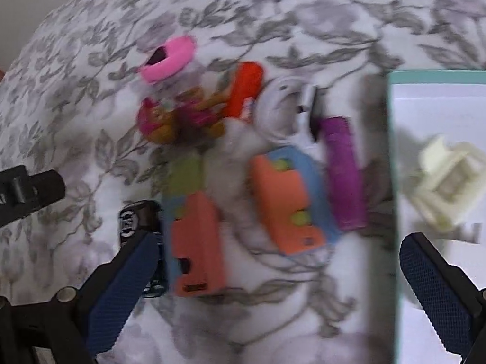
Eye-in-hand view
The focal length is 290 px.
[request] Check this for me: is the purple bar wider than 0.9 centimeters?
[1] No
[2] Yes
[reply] 2
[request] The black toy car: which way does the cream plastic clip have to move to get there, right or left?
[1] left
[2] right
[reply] 1
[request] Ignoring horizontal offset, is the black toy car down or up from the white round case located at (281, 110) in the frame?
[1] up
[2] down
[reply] 2
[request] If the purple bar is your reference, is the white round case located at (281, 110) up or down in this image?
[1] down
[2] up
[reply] 2
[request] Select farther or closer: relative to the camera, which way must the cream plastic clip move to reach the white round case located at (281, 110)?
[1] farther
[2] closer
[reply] 1
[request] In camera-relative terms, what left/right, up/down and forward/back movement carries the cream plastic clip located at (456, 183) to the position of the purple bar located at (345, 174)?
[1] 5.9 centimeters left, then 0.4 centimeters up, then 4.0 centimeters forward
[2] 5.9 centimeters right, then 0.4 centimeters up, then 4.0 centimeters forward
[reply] 1
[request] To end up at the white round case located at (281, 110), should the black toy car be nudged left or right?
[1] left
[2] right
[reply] 2
